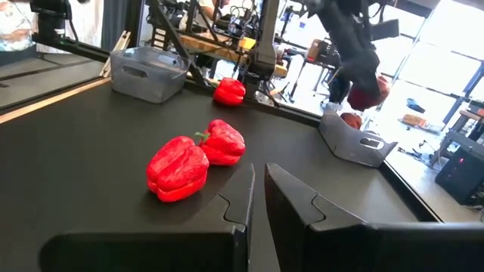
- left or right to line up w/ the pepper located at x=177, y=168? Answer in a sentence.
- Pretty sure it's left.
- Would the gripper still be short of the pepper located at x=177, y=168 after advancing 400 mm in the direction it points? Reply YES or NO.
- NO.
